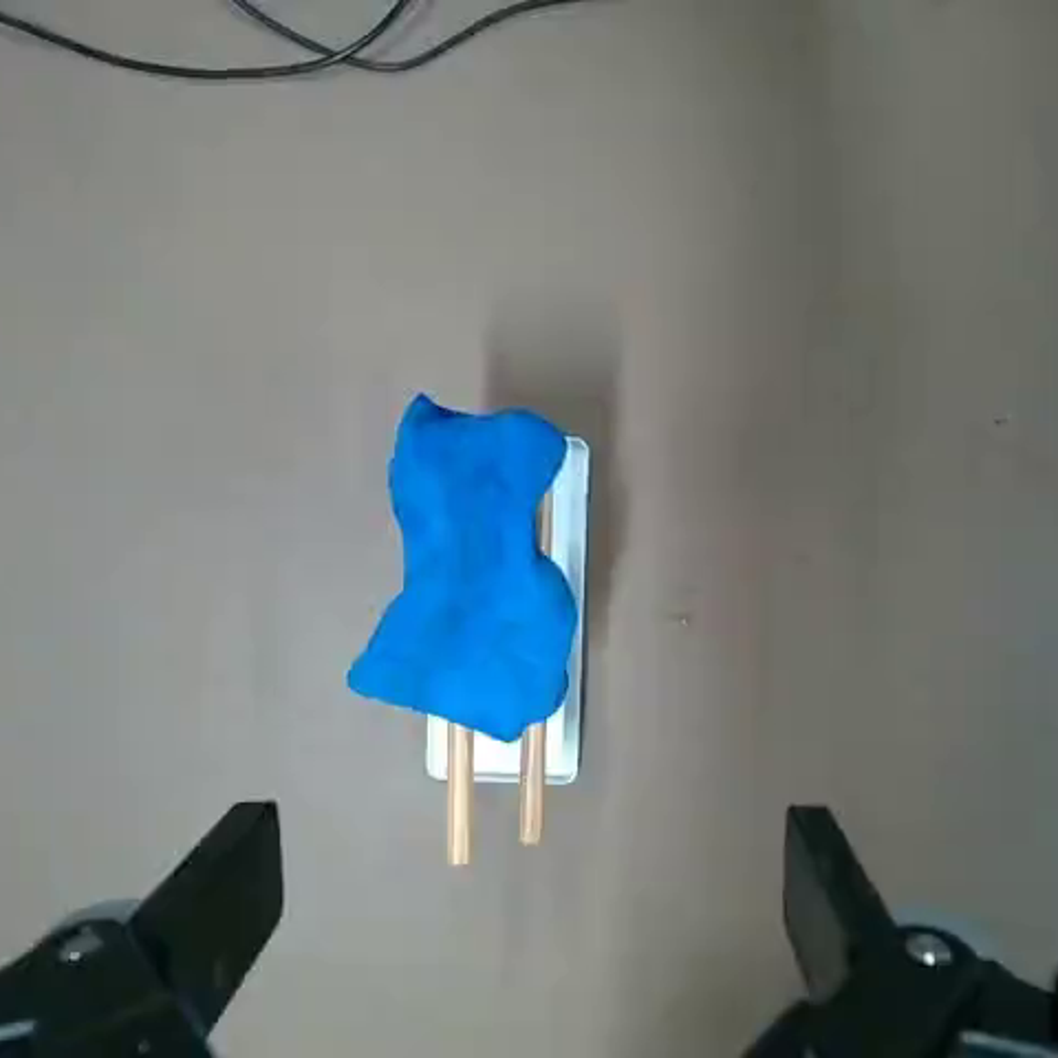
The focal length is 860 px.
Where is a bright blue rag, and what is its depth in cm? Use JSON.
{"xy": [470, 649], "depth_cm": 42.1}
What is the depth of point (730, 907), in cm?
60.6
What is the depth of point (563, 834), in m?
0.601
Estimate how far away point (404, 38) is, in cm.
55.7
